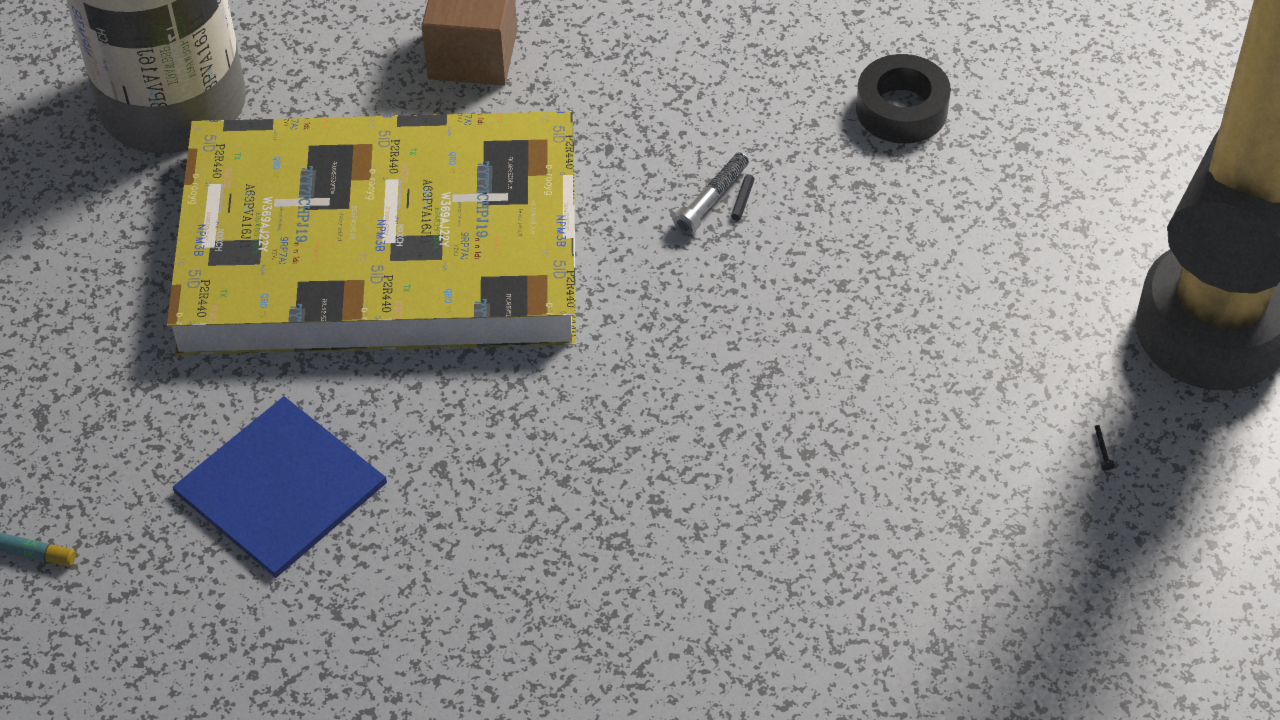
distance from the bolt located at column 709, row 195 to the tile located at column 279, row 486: 1ft
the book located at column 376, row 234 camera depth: 4ft
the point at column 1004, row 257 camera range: 4ft
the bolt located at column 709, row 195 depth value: 4ft
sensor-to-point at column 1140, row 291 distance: 4ft
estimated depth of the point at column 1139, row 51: 5ft
